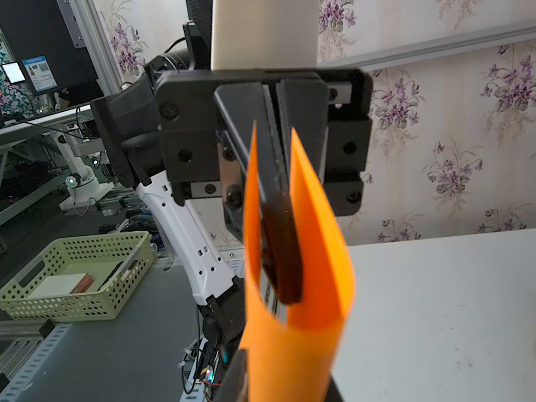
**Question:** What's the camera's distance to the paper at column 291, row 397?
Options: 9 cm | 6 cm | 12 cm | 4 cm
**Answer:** 6 cm

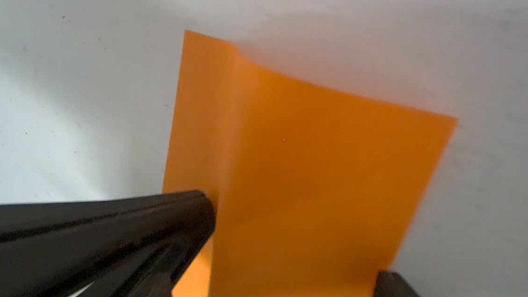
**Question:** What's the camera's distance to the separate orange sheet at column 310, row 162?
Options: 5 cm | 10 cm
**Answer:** 10 cm

